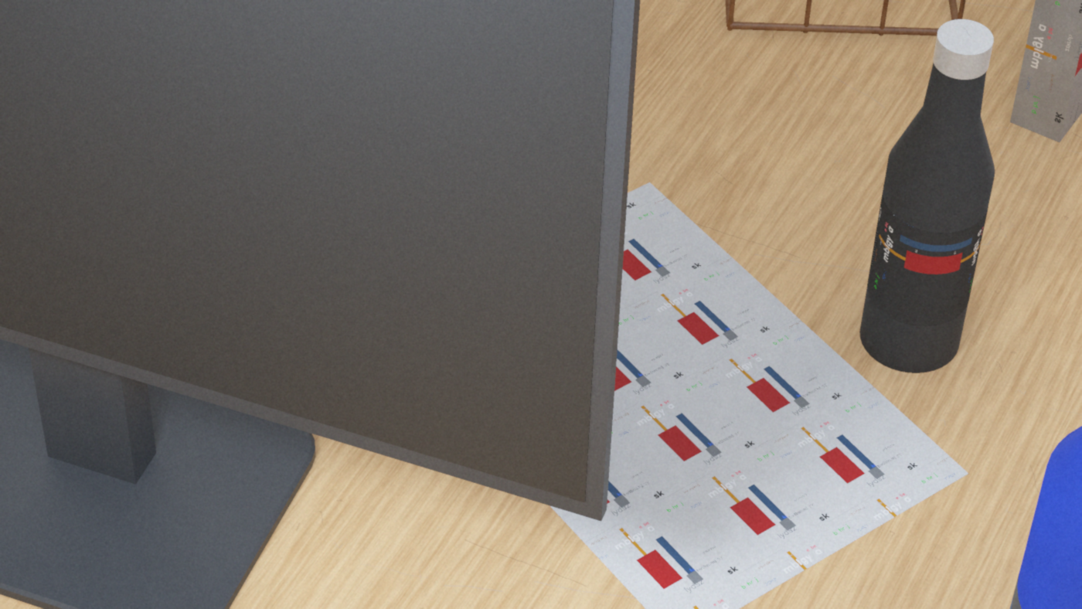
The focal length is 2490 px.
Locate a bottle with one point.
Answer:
(933, 212)

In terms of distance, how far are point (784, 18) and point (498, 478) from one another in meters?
0.57

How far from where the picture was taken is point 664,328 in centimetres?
149.2

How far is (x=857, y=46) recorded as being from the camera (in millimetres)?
1684

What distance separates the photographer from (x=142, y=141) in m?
1.17

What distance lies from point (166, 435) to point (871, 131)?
0.51 meters

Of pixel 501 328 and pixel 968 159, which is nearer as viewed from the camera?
pixel 501 328

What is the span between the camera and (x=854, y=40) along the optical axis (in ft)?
5.54

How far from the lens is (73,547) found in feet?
4.43

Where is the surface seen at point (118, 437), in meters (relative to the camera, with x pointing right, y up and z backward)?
(-0.231, -0.073, -1.360)

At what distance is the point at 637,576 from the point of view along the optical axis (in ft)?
4.46

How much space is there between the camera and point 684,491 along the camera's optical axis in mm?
1403

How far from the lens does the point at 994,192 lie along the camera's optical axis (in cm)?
158.5

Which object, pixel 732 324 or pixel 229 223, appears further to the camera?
pixel 732 324

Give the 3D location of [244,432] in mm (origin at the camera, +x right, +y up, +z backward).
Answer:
(-168, -73, -1413)

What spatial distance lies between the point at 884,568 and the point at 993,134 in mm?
377

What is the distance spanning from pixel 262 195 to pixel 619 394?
35.1 centimetres

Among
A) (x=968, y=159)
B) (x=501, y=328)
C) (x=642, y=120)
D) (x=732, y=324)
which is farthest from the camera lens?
(x=642, y=120)
